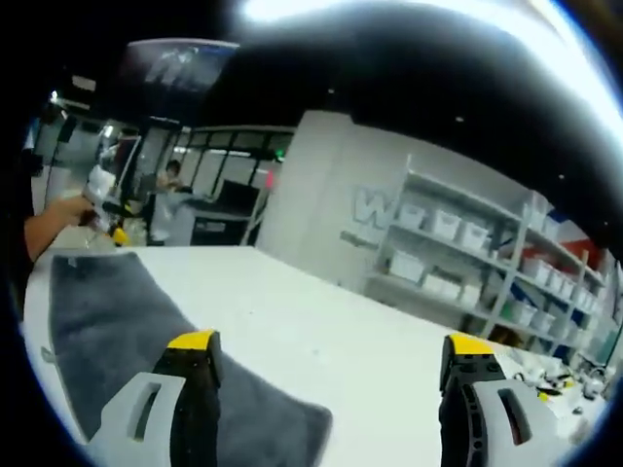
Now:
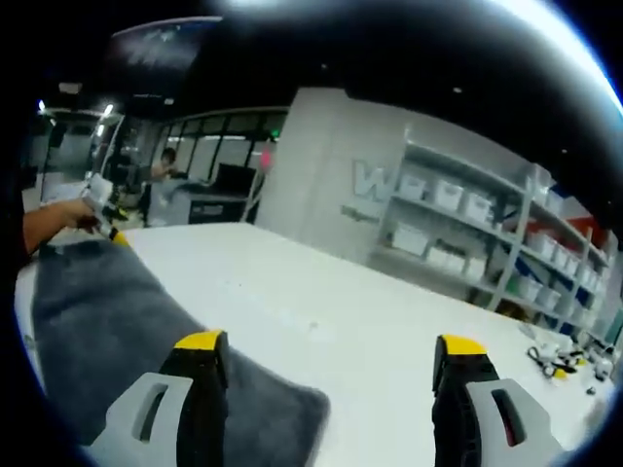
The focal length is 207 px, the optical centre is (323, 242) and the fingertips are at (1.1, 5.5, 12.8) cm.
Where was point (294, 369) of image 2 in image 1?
[300, 389]
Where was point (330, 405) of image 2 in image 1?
[333, 419]
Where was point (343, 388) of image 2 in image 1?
[346, 408]
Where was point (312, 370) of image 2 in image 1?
[317, 391]
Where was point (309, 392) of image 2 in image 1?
[312, 407]
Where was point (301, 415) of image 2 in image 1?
[304, 428]
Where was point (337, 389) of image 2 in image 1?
[339, 408]
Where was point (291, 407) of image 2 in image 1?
[294, 419]
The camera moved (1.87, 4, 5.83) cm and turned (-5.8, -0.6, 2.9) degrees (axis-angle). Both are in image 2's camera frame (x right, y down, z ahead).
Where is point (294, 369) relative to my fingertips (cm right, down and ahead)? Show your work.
Same point in image 1: (300, 389)
Lens distortion: too large to triangulate
Depth by eye ≈ 26.7 cm
Right of the camera ≈ -4.3 cm
Down from the camera ≈ 19.2 cm
Offset = (right, down, depth) − fingertips = (-4.3, 19.2, 26.7) − (1.1, 5.5, 12.8) = (-5.4, 13.7, 13.9) cm
Would closing now pinch that exact spot? no
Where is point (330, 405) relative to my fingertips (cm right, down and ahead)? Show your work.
Same point in image 1: (333, 419)
Lens distortion: too large to triangulate
Depth by eye ≈ 21.2 cm
Right of the camera ≈ 1.0 cm
Down from the camera ≈ 21.8 cm
Offset = (right, down, depth) − fingertips = (1.0, 21.8, 21.2) − (1.1, 5.5, 12.8) = (-0.1, 16.3, 8.4) cm
Would closing now pinch that exact spot? no
